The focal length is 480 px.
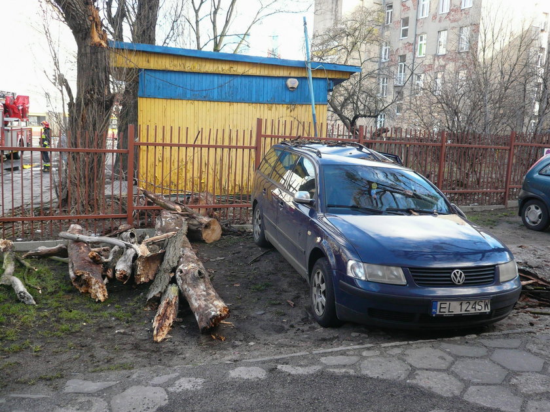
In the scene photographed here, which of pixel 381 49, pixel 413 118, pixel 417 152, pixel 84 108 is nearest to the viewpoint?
pixel 84 108

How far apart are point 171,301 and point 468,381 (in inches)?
113

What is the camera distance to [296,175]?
6.24 m

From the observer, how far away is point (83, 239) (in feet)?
21.1

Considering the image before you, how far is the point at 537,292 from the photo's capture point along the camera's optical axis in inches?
222

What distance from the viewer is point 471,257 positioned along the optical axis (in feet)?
14.2

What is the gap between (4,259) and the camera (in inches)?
248

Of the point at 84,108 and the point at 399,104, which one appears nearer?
the point at 84,108

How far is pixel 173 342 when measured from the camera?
4516mm

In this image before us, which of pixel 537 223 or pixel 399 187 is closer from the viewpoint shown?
pixel 399 187

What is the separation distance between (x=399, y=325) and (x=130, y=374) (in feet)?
7.53

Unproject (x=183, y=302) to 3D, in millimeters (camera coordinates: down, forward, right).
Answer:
(1086, 5359, -1024)

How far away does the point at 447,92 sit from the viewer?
1806 cm

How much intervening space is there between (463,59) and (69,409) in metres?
23.3

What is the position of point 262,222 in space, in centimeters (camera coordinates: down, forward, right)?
(25, 741, -20)

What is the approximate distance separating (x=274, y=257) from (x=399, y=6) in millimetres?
37671

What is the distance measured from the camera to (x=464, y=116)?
18547 millimetres

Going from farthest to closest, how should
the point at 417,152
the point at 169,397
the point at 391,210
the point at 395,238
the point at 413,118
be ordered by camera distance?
the point at 413,118 > the point at 417,152 > the point at 391,210 > the point at 395,238 > the point at 169,397

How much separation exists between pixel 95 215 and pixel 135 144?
4.43ft

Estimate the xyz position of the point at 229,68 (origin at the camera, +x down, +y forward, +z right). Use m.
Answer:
(-3.56, 12.38, -1.18)

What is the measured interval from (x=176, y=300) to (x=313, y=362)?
1.75m

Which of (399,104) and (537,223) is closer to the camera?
(537,223)

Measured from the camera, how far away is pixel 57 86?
941cm
